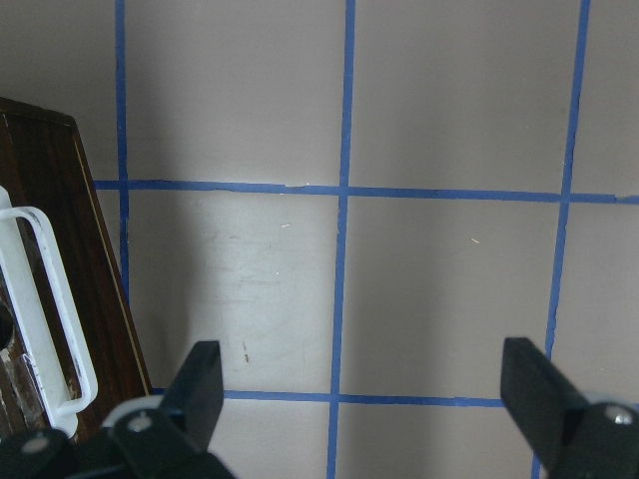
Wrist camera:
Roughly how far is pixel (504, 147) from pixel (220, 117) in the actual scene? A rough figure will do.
301 millimetres

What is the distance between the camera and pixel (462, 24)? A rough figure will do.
475 millimetres

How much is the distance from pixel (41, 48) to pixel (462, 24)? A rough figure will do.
434 millimetres

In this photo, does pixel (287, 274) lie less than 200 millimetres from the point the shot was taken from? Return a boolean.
False

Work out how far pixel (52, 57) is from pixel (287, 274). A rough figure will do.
333 millimetres

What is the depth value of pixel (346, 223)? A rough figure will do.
505 millimetres

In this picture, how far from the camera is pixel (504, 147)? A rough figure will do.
492 millimetres

